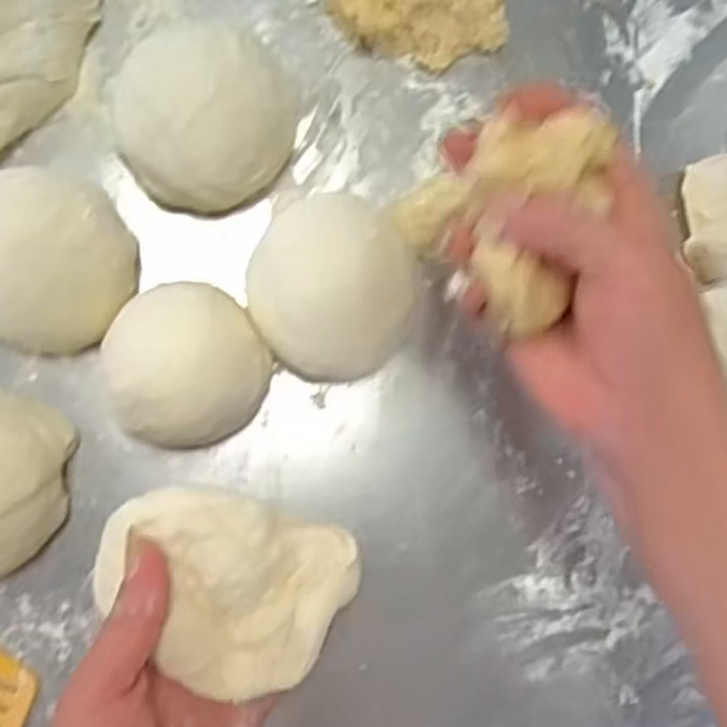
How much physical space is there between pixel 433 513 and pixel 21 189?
26.2 cm

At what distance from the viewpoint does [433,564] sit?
429 mm

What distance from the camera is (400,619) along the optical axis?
1.390 ft

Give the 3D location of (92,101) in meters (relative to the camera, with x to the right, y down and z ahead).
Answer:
(-0.141, -0.136, 0.416)

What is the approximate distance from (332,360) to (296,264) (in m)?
0.053

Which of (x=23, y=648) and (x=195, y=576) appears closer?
(x=195, y=576)

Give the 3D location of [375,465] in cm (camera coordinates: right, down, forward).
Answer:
(0.6, 5.5, 43.0)

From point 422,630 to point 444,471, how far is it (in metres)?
0.086

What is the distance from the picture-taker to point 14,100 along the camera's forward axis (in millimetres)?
395

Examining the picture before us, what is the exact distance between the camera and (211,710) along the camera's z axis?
0.343 m

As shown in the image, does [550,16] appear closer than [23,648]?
No

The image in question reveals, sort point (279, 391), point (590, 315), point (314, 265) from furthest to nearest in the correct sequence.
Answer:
point (279, 391) → point (314, 265) → point (590, 315)

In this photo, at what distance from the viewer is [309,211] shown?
0.376 m

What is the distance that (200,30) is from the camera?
1.222 ft

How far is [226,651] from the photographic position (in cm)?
33.6

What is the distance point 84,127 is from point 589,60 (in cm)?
27.8

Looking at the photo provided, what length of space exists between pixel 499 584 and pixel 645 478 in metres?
0.145

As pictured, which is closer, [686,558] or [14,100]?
[686,558]

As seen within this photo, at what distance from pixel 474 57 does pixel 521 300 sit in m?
0.198

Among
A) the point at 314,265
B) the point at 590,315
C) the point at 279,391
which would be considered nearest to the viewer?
the point at 590,315

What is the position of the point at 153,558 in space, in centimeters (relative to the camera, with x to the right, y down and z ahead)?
(-8.5, 7.8, 31.4)

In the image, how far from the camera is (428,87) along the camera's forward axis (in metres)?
0.445

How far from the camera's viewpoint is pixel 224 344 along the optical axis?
0.371 m
